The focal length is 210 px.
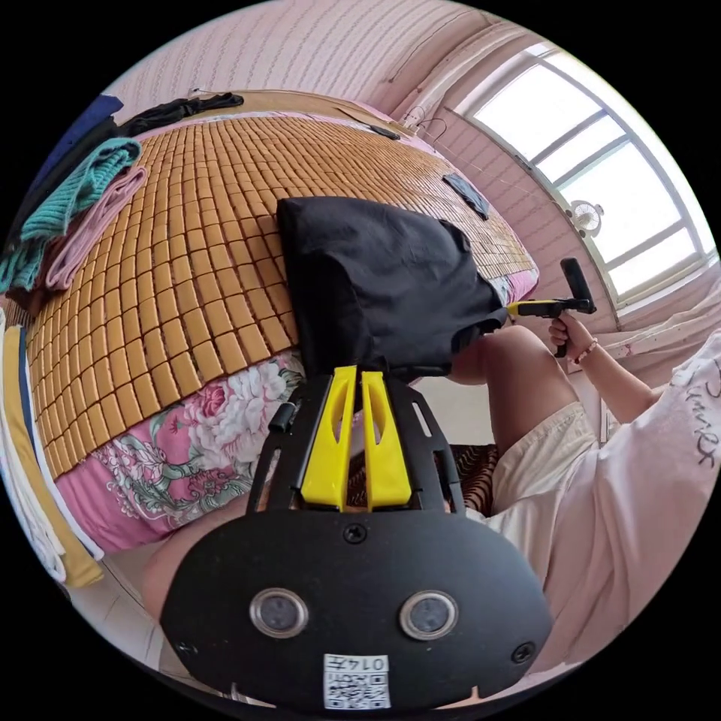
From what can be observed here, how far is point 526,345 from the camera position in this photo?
33.3 centimetres

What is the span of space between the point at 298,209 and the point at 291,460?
9.99 inches

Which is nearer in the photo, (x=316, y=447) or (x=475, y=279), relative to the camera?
(x=316, y=447)

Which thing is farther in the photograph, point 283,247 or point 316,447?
point 283,247

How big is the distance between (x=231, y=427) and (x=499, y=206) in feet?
6.033

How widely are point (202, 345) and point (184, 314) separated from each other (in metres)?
0.039

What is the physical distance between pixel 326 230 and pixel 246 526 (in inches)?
9.87

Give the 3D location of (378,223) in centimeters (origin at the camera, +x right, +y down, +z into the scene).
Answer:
(2.0, -19.0, 24.0)

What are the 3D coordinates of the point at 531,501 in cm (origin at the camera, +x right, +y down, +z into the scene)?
(19.7, 15.7, 17.0)

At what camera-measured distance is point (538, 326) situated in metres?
1.241

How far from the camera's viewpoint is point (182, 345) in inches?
5.60

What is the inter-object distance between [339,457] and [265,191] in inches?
14.11

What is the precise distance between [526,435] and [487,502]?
0.375 feet

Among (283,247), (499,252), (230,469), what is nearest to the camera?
(230,469)

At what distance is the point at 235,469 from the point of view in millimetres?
152

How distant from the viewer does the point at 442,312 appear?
280mm

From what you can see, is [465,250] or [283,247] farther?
[465,250]

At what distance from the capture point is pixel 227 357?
0.159 metres

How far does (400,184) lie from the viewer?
0.400 metres

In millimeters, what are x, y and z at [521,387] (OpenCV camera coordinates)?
(268, 33, 299)

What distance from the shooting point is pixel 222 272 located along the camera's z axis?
175 millimetres

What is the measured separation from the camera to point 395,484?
64 mm

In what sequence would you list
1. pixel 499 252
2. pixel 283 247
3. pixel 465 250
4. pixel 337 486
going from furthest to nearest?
1. pixel 499 252
2. pixel 465 250
3. pixel 283 247
4. pixel 337 486
